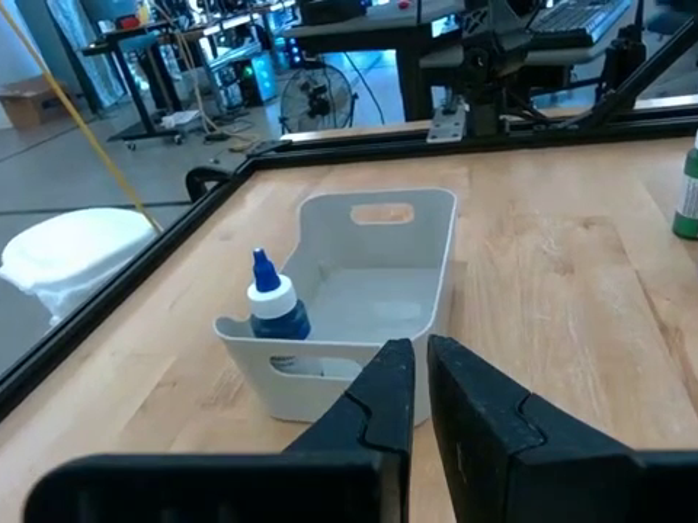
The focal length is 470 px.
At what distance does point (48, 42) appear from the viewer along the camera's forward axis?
4.368 meters

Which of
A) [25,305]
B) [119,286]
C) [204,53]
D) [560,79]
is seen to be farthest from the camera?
[204,53]

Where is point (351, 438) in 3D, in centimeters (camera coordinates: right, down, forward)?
(0.0, 2.3, 6.2)

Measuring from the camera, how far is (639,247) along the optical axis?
1.381 feet

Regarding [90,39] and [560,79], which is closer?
[560,79]

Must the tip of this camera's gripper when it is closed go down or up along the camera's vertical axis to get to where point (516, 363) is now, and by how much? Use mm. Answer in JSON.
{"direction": "down", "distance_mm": 54}

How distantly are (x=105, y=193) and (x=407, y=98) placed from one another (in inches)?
107.85

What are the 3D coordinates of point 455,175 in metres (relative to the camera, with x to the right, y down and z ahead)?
(0.147, -0.119, 0.643)

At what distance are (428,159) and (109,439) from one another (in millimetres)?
552

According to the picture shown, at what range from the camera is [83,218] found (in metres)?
1.450

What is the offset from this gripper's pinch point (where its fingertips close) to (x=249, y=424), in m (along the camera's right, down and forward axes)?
(-0.086, 0.095, 0.226)

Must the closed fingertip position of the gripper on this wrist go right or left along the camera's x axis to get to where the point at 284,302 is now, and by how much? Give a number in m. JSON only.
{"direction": "left", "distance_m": 0.053}

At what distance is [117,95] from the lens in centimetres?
458.4

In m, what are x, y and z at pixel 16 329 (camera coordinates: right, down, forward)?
(-1.422, 0.291, 2.070)

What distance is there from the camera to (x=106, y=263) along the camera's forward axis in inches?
48.16

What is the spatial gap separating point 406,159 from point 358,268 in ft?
1.025

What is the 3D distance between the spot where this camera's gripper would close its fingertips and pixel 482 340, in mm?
269

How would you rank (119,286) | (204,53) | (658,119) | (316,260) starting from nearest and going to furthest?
(316,260), (119,286), (658,119), (204,53)

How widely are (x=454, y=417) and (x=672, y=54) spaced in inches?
26.88

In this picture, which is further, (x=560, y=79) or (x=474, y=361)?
(x=560, y=79)

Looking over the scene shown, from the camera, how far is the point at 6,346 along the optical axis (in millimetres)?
1964

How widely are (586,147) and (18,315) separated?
2400mm

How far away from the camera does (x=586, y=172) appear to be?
22.62 inches

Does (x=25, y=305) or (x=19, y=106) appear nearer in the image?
(x=25, y=305)

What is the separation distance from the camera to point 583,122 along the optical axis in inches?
25.88

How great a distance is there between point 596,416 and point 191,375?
0.305m

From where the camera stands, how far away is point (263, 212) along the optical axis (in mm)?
657
